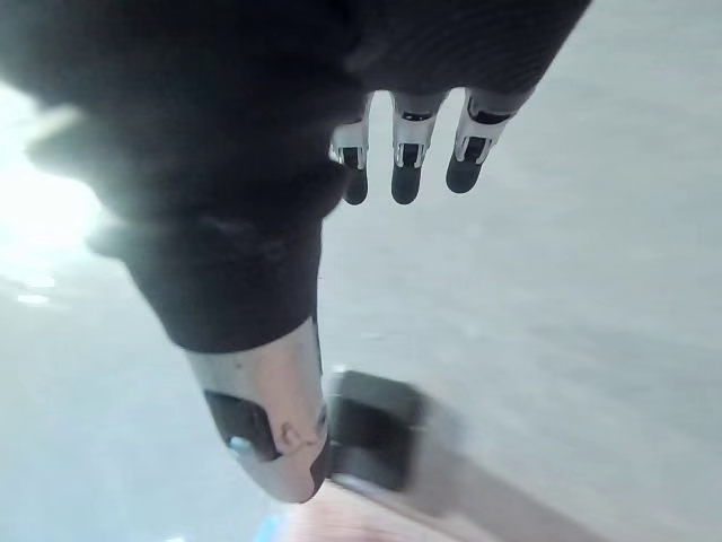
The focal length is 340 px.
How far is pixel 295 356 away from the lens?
6.9 cm

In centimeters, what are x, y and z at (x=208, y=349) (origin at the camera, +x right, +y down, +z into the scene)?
(-2.6, 1.2, 6.2)

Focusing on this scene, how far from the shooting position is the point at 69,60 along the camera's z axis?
1.52 inches

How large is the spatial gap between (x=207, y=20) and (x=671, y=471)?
261mm

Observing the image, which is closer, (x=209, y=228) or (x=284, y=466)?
(x=209, y=228)

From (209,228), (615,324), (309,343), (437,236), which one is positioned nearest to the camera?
(209,228)

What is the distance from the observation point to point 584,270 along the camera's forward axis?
9.29 inches

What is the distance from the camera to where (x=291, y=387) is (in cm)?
7.2

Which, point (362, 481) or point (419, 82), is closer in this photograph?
point (419, 82)

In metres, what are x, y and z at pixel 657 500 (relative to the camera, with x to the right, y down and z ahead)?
(0.155, 0.111, 0.169)

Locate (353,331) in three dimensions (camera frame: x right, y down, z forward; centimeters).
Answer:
(0.1, 3.6, 25.1)

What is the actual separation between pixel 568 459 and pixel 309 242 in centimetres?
20.7

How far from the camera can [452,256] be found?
0.863ft

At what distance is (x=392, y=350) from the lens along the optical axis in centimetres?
23.8

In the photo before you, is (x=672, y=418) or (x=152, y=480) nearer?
(x=672, y=418)

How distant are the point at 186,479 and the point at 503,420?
20.6 centimetres

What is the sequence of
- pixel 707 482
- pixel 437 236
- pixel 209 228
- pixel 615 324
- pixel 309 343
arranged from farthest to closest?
pixel 437 236
pixel 615 324
pixel 707 482
pixel 309 343
pixel 209 228

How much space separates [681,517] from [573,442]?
5.6 cm

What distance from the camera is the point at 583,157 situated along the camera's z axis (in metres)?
0.283

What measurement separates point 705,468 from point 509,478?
0.323 feet

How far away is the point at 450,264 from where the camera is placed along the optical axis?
261 mm

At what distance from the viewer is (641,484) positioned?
0.568ft

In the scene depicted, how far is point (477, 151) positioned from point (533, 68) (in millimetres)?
73
